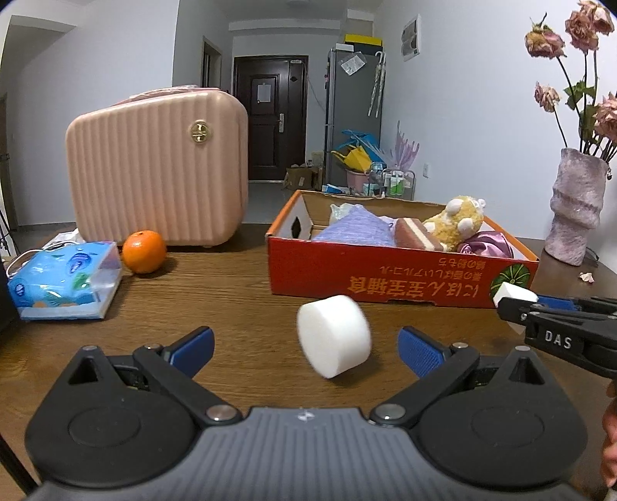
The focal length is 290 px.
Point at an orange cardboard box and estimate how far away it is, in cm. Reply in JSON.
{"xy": [305, 268], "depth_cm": 30.2}
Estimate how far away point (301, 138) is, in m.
4.370
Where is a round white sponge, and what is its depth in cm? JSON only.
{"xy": [332, 326], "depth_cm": 19.1}
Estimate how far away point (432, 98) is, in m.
1.493
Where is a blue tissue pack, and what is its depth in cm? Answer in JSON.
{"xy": [71, 282], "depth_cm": 22.8}
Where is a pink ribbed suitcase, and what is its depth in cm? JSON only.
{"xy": [161, 160], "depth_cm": 34.9}
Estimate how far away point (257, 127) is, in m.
4.244
